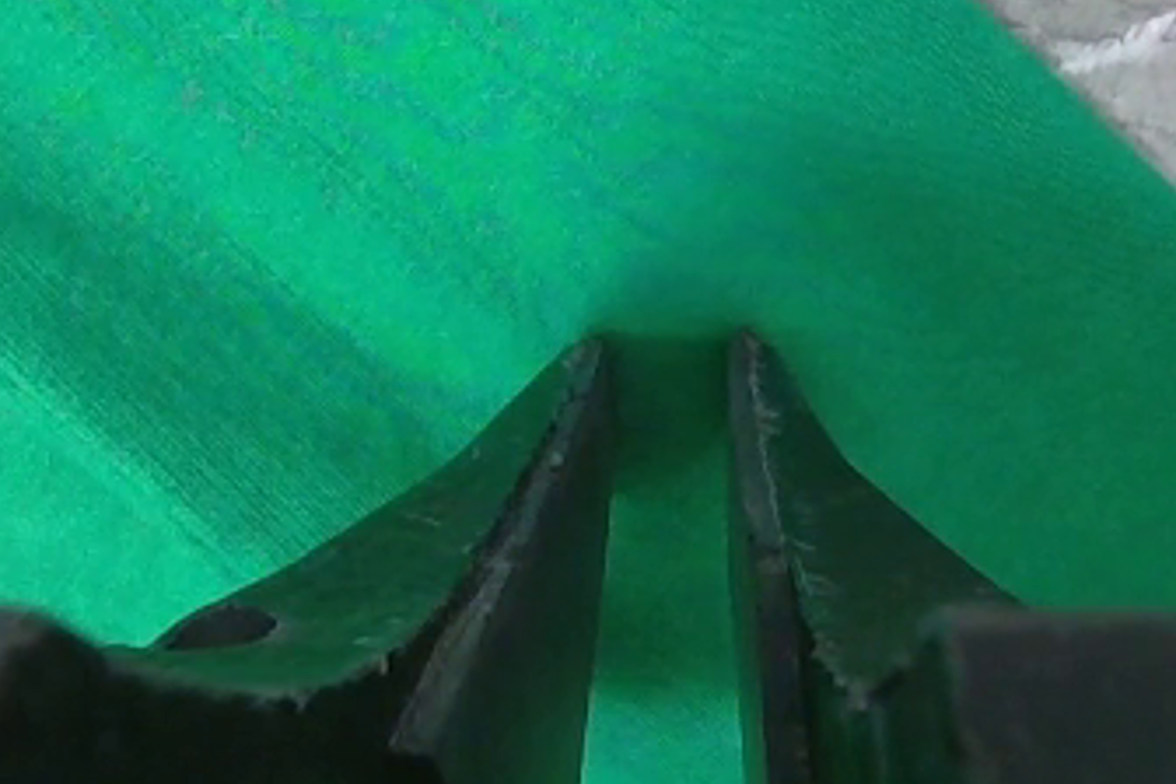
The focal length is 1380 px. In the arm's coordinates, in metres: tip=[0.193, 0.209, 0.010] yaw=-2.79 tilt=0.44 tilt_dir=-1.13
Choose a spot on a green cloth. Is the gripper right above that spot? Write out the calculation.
Green cloth: at (176, 5)
Spot straight below the gripper: (666, 366)
Error right in the picture ≈ -0.047 m
Error up in the picture ≈ 0.041 m
Picture right, in the arm's axes = (cos(yaw), sin(yaw)) = (cos(-2.79), sin(-2.79)) = (-0.939, -0.344)
Picture up, in the arm's axes = (-sin(yaw), cos(yaw)) = (0.344, -0.939)
Move = error right * picture right + error up * picture up = -0.047 * (-0.939, -0.344) + 0.041 * (0.344, -0.939) = (0.058, -0.022) m
Target = tip + move = (0.193, 0.209) + (0.058, -0.022) = (0.251, 0.187) m
Distance to move = sqrt(0.058^2 + (-0.022)^2) = 0.062 m
Lined up (within 0.02 m)? 0.062 >= 0.02, so no
